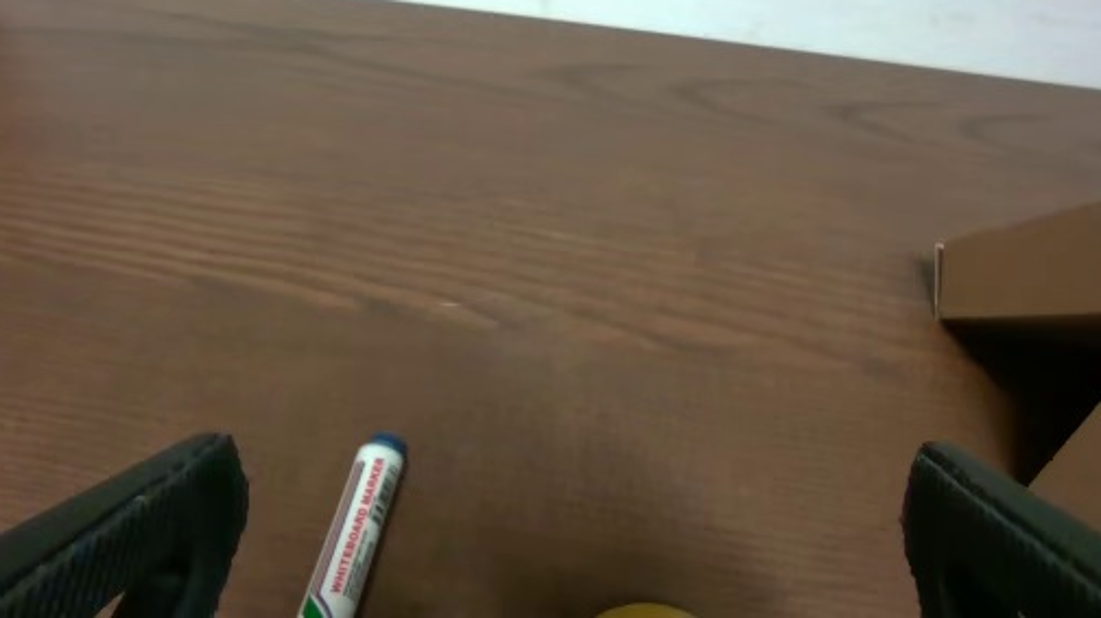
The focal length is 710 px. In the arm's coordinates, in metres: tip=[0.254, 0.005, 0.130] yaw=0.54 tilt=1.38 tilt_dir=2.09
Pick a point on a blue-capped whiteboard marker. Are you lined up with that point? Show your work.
Blue-capped whiteboard marker: at (357, 520)
Spot straight below the gripper: below the image
Gap right in the image ~ -0.054 m
Gap up in the image ~ 0.065 m
Image right, in the arm's axes = (cos(yaw), sin(yaw)) = (cos(0.54), sin(0.54)) = (0.858, 0.514)
Image up, in the arm's axes = (-sin(yaw), cos(yaw)) = (-0.514, 0.858)
Move = gap right * image right + gap up * image up = -0.054 * (0.858, 0.514) + 0.065 * (-0.514, 0.858) = (-0.080, 0.028) m
Goal = tip + move = (0.254, 0.005) + (-0.080, 0.028) = (0.174, 0.033) m
Distance to move = sqrt((-0.080)**2 + 0.028**2) = 0.085 m
Lined up (within 0.02 m)? 0.085 >= 0.02, so no
